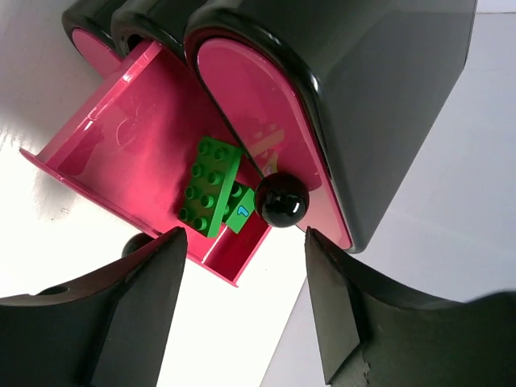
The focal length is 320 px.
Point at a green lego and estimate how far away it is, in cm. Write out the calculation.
Position in the image: (215, 167)
Edges: (196, 230), (222, 142)
Apparent size = √((222 − 196)² + (230 − 142)²) = 92 px
True size ≈ 6.0 cm
Depth = focal length × true size / apparent size = 320 × 6.0 / 92 = 20.9 cm
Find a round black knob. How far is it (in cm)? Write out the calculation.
Position in the image: (282, 197)
Edges: (281, 172), (281, 226)
Apparent size = 226 − 172 = 54 px
True size ≈ 2.9 cm
Depth = focal length × true size / apparent size = 320 × 2.9 / 54 = 17.2 cm
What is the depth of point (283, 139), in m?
0.14
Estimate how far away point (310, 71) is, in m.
0.10
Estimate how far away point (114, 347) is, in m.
0.08
